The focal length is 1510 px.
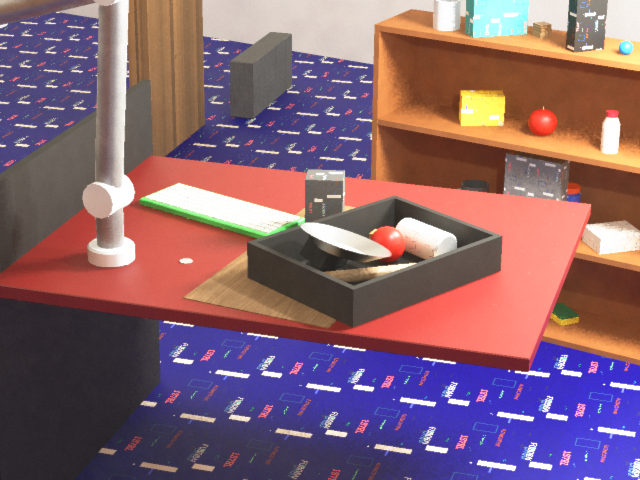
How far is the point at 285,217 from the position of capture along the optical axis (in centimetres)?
320.4

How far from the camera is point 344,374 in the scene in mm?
3916

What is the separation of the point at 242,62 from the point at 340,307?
10.609 ft

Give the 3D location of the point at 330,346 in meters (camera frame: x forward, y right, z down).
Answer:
(4.068, 0.028, 0.286)

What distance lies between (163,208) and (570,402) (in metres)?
1.190

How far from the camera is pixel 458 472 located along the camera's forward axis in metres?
3.466

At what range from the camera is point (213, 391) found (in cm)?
382.2

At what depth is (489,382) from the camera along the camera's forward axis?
12.736 feet

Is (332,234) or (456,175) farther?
(456,175)

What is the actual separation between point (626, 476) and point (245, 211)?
1071 millimetres

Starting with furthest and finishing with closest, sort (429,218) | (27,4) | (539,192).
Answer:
(539,192) > (429,218) > (27,4)

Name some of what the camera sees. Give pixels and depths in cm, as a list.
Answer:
- box [324, 193]: 310.2 cm
- keyboard [221, 211]: 323.9 cm

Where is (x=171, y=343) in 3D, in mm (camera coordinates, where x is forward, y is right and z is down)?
(4076, -400, 278)

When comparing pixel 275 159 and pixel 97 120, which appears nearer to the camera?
pixel 97 120

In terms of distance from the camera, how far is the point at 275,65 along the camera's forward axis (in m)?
6.124

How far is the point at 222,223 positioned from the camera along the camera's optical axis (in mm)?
3181

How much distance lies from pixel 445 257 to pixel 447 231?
0.667 feet

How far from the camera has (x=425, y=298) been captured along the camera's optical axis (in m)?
2.858
